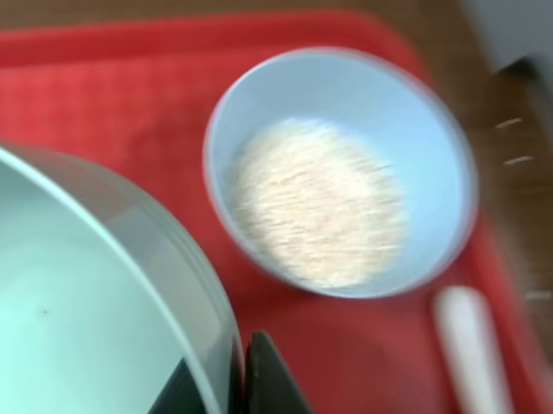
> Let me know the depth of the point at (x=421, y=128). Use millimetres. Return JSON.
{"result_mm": 243}
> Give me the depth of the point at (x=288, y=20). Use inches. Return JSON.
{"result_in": 11.3}
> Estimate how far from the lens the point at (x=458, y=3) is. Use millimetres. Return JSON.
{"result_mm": 340}
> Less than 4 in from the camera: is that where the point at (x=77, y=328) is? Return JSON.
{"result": false}
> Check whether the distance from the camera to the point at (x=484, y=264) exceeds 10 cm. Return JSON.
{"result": true}
